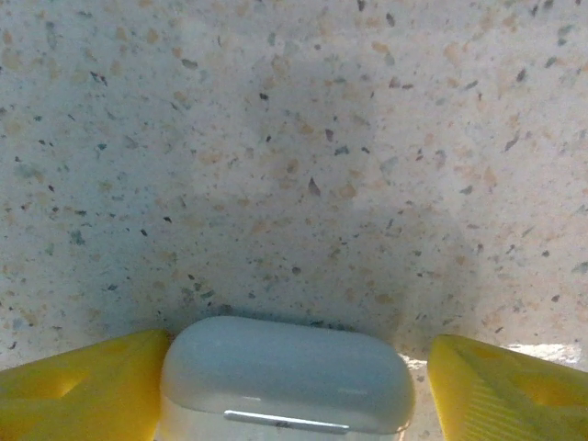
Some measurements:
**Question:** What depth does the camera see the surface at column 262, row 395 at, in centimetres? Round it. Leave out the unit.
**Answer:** 7

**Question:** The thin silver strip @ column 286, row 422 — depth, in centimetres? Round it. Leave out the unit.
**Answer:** 7

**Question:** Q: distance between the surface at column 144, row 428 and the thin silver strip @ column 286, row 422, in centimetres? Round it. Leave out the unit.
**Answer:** 3

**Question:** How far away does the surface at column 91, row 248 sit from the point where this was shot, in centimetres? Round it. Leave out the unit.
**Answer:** 9

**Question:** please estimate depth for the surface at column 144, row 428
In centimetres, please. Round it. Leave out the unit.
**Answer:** 8

